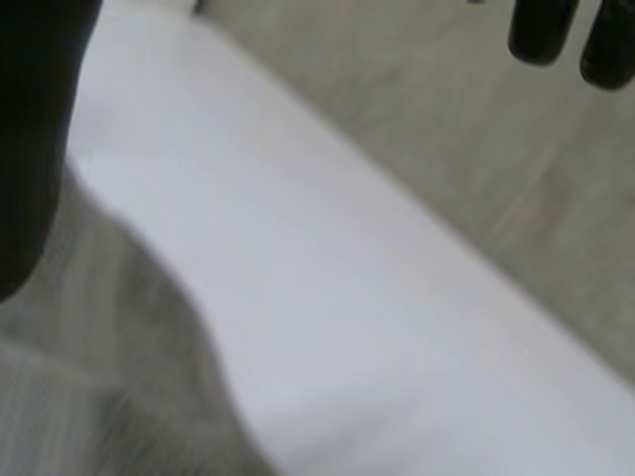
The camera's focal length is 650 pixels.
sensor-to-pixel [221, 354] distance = 15 inches.
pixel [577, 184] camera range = 24 inches.
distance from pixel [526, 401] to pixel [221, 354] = 10 inches.
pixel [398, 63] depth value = 29 inches.
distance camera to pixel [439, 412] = 17 inches.
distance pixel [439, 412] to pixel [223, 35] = 27 inches.
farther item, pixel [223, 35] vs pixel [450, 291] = Pixel [223, 35].
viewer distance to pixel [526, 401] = 19 inches.
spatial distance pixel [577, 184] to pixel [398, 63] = 10 inches.
